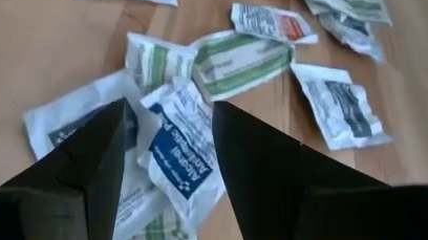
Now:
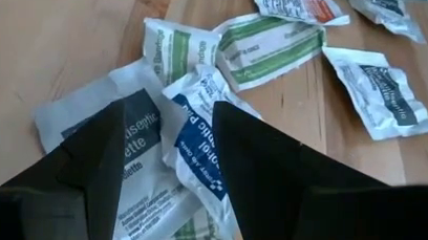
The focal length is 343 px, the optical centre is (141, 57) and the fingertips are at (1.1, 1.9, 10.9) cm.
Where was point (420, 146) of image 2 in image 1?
[372, 156]
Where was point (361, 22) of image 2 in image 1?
[329, 41]
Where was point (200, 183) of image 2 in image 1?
[170, 184]
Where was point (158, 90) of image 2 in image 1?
[137, 99]
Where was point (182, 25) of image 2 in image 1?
[161, 40]
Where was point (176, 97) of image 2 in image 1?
[153, 106]
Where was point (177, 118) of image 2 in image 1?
[153, 125]
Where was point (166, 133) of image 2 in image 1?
[142, 138]
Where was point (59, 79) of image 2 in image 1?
[48, 86]
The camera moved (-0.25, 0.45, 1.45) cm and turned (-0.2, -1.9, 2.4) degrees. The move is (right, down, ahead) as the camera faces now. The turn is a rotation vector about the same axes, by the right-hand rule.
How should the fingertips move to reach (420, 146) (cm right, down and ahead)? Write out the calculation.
In image 1: (372, 156)
Lens distortion: small
Corrected for the turn = (372, 156) rotated by (0.2, 1.9, -2.4) degrees = (393, 147)
Disparity in x = 393 - 420 = -27 px
Pixels from centre = 393 - 141 = 252 px
Depth = (focal length * move right - pixels from centre * move ahead) / disparity = (343 * (-0.25) - 252 * 1.45) / (-27) = (-85.75 - 365.4) / (-27) = -451.15 / (-27) = 16.7 cm
Right of the camera ≈ 13.8 cm
Down from the camera ≈ 4.4 cm
From the fingertips = (right, down, depth) - fingertips = (13.8, 4.4, 16.7) - (1.1, 1.9, 10.9) = (12.7, 2.5, 5.8) cm
Between the fingers? no
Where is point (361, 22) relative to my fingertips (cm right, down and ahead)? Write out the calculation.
In image 1: (329, 41)
Lens distortion: small
Corrected for the turn = (329, 41) rotated by (0.2, 1.9, -2.4) degrees = (343, 31)
Disparity in x = 343 - 361 = -18 px
Pixels from centre = 343 - 141 = 202 px
Depth = (focal length * move right - pixels from centre * move ahead) / disparity = (343 * (-0.25) - 202 * 1.45) / (-18) = (-85.75 - 292.9) / (-18) = -378.65 / (-18) = 21.0 cm
Right of the camera ≈ 13.6 cm
Down from the camera ≈ -2.2 cm
From the fingertips = (right, down, depth) - fingertips = (13.6, -2.2, 21.0) - (1.1, 1.9, 10.9) = (12.5, -4.1, 10.1) cm
Between the fingers? no
